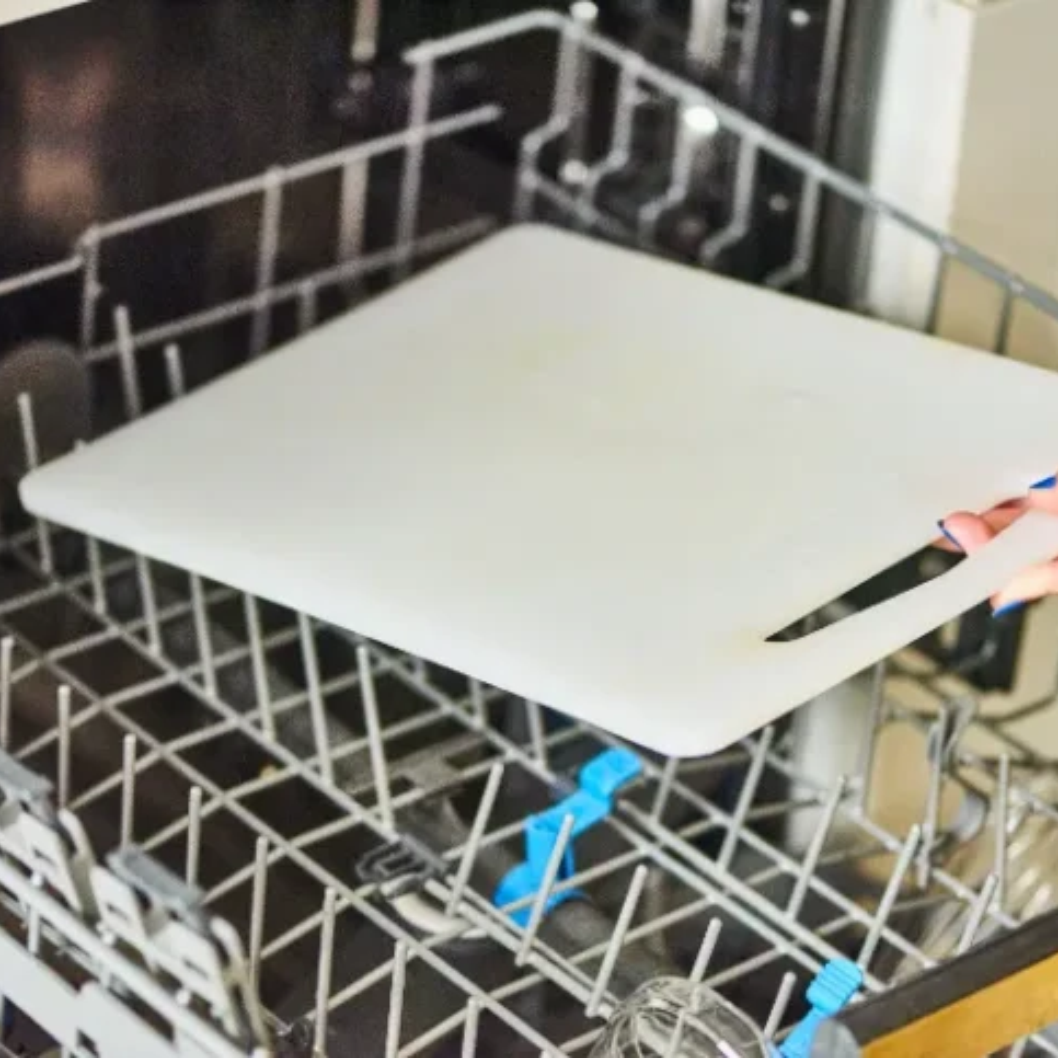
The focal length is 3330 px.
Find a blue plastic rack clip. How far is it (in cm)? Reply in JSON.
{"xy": [550, 829], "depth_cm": 116.2}
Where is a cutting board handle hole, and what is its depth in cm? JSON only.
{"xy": [870, 592], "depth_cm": 134.3}
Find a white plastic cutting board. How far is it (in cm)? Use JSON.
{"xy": [601, 480], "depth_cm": 115.9}
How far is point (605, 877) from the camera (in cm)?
120.1
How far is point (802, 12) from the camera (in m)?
1.277
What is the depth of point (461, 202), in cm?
135.4
